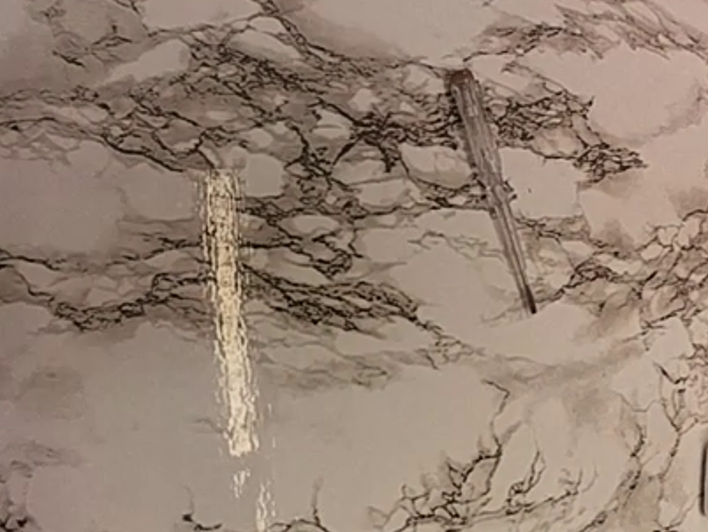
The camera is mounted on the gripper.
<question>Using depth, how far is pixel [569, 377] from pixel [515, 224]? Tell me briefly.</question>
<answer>roughly 8.6 centimetres</answer>
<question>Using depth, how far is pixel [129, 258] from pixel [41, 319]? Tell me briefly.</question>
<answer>roughly 4.4 centimetres</answer>
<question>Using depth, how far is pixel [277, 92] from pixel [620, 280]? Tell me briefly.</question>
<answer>roughly 21.8 centimetres</answer>
